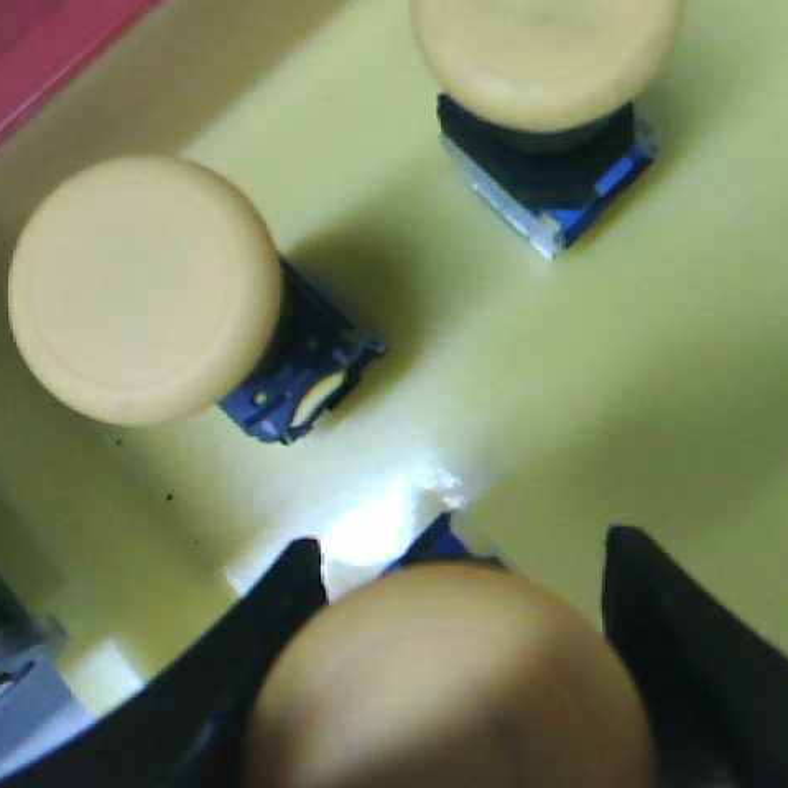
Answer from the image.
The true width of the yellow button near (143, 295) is 38 mm.
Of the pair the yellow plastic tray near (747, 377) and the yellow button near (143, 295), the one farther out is the yellow plastic tray.
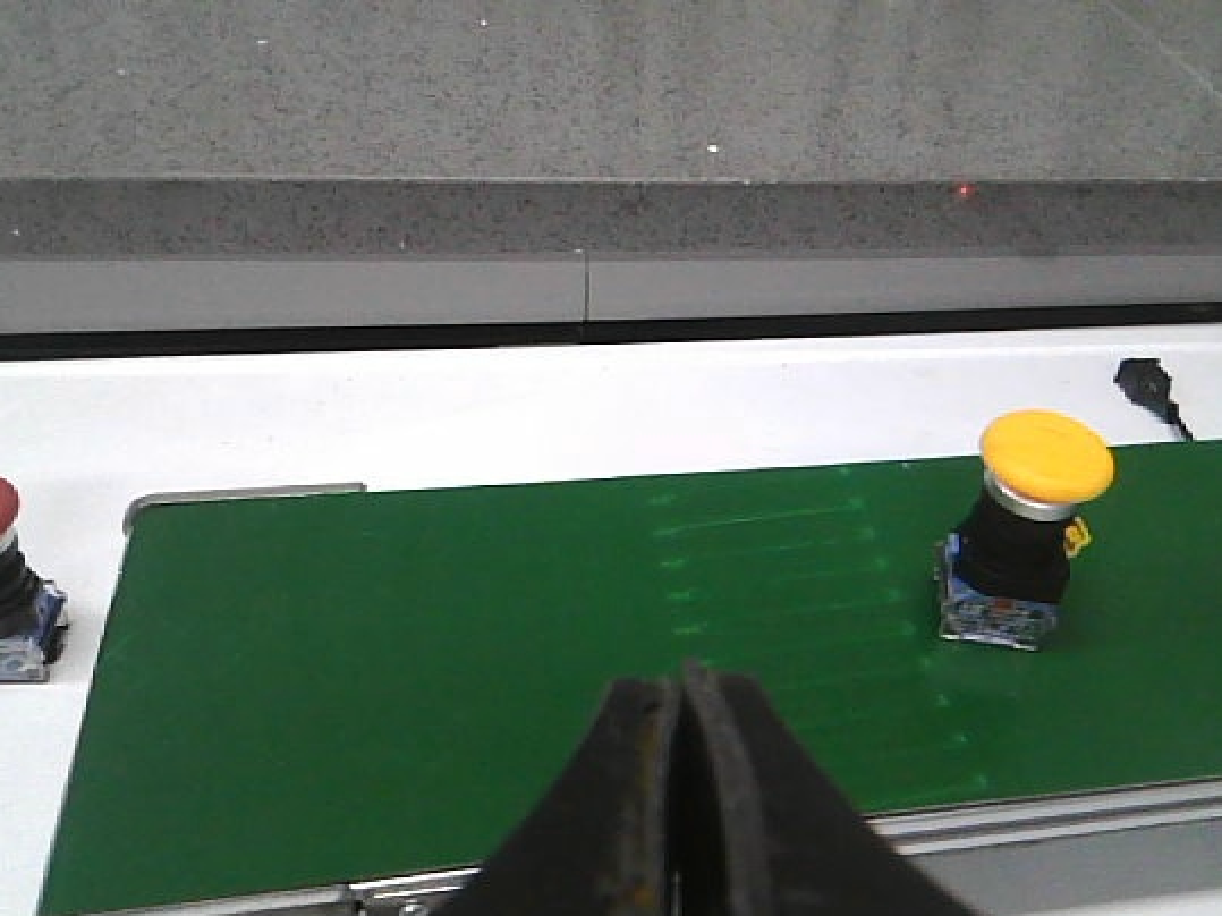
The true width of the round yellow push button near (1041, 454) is 38 mm.
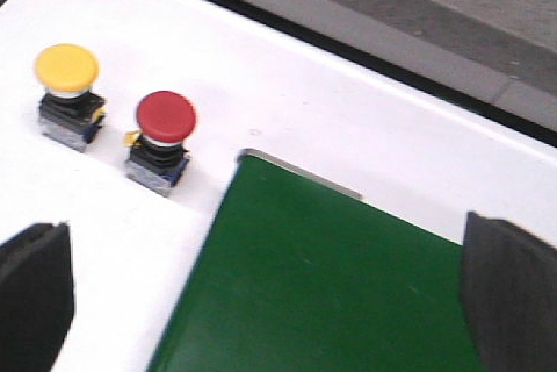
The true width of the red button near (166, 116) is 36 mm.
